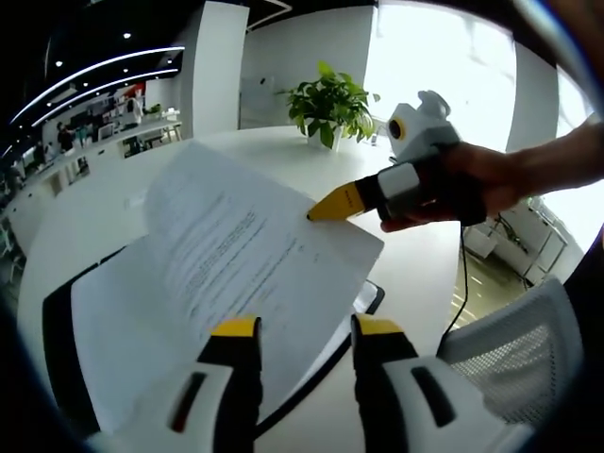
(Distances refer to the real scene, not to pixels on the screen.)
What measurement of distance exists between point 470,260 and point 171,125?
3.583 meters

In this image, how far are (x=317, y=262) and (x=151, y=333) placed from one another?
0.186 meters

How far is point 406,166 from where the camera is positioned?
13.9cm

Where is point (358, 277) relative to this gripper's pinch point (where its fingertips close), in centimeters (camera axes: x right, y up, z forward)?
(3.7, 1.9, 3.1)

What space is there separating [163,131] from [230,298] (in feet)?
14.401

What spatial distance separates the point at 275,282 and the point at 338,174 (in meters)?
0.456

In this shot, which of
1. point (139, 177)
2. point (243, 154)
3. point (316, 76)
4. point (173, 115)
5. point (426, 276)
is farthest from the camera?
point (173, 115)

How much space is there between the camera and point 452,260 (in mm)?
289

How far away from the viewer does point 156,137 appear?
284.9cm

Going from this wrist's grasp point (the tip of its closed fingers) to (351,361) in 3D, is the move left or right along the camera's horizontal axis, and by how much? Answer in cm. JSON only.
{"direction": "right", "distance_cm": 4.1}

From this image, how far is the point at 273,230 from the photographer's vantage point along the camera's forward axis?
0.176 metres

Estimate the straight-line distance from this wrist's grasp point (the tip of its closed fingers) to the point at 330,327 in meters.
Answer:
0.027

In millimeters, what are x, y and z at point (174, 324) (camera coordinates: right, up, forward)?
(-132, -98, 150)

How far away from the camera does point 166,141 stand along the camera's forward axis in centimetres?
308.8

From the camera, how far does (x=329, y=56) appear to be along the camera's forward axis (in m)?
1.928

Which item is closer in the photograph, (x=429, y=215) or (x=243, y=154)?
(x=429, y=215)

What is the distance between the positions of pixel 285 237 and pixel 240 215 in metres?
0.055

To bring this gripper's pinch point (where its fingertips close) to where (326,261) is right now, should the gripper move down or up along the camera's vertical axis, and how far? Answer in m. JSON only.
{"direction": "up", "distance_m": 0.030}

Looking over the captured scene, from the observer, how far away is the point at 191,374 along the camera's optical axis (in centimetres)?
4.6

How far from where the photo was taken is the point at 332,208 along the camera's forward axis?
0.163m

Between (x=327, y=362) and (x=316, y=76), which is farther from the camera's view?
(x=316, y=76)

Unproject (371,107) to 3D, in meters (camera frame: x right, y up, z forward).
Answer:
(0.802, 1.452, 2.021)

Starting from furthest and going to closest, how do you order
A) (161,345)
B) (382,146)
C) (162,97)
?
(162,97) → (382,146) → (161,345)

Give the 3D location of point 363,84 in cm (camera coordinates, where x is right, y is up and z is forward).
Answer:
(71.6, 174.1, 191.6)

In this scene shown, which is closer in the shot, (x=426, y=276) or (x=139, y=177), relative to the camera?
(x=426, y=276)

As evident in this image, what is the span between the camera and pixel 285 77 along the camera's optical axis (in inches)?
94.54

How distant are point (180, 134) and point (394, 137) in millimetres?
3281
